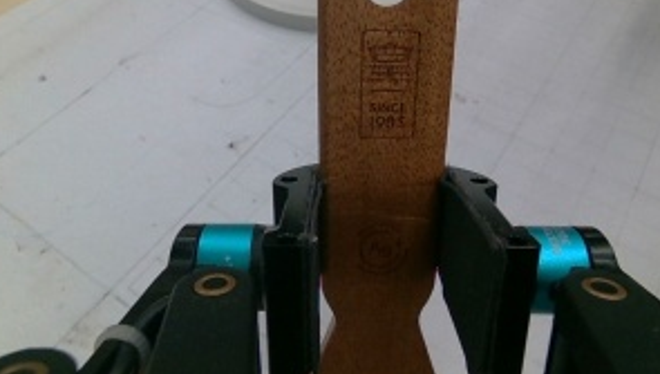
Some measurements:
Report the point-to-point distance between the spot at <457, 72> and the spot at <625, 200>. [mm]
129 mm
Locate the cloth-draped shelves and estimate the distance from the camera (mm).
I can't tell, because I don't see any cloth-draped shelves.
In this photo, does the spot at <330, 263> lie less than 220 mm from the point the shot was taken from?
yep
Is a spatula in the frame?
yep
